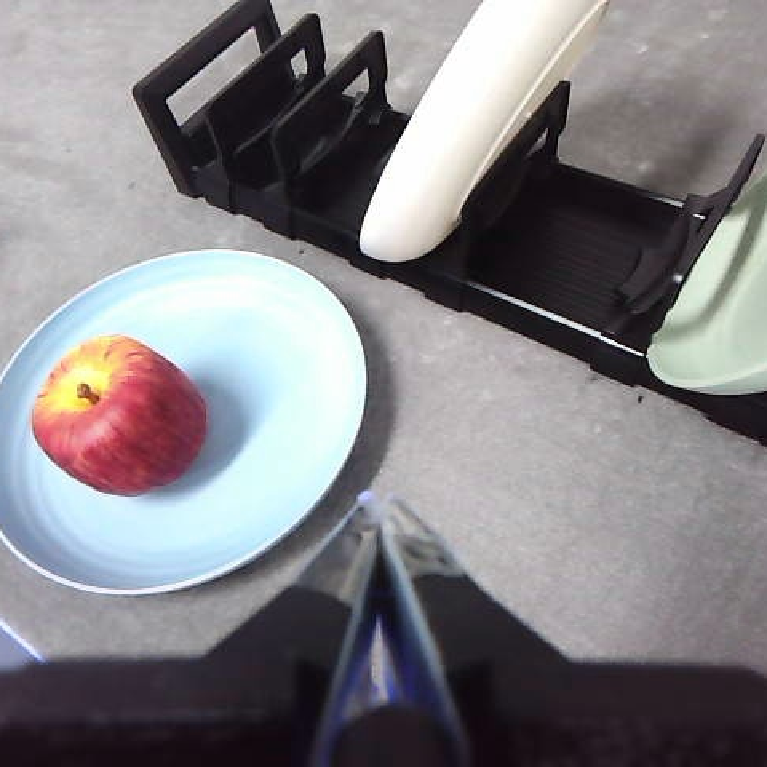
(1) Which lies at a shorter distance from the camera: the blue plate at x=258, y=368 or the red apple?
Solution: The red apple.
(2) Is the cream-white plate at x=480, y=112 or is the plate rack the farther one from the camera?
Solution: The plate rack.
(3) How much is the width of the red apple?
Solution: Roughly 0.076 m.
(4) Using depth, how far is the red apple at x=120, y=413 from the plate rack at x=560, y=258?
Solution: Roughly 0.250 m.
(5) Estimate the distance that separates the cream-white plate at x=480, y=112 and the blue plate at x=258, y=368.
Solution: Roughly 0.187 m.
